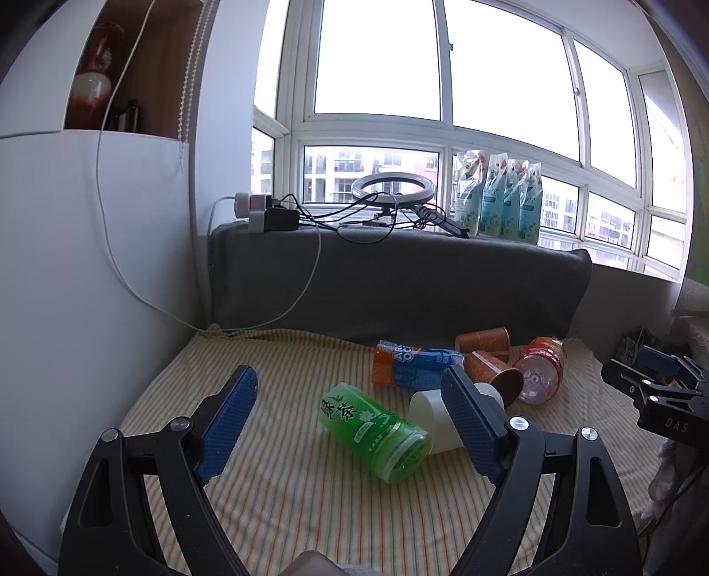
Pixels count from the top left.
Input: I'd like the distance from the camera to point (368, 267).
1. 171 millimetres
2. 286 millimetres
3. 476 millimetres
Output: 3. 476 millimetres
Input: I'd like the distance from the camera to point (329, 344).
1. 4585 millimetres
2. 2181 millimetres
3. 1037 millimetres
4. 493 millimetres
Output: 4. 493 millimetres
Input: I'd like the distance from the camera to point (303, 355).
1. 264 millimetres
2. 441 millimetres
Output: 2. 441 millimetres
Input: I'd like the distance from the camera to point (143, 289).
1. 357 millimetres
2. 517 millimetres
Output: 1. 357 millimetres
Input: I'd like the distance from the camera to point (542, 162).
1. 1021 millimetres
2. 7213 millimetres
3. 1959 millimetres
4. 3759 millimetres
Output: 1. 1021 millimetres
Input: I'd like the distance from the camera to point (377, 95).
1. 492 millimetres
2. 703 millimetres
3. 1006 millimetres
Output: 3. 1006 millimetres
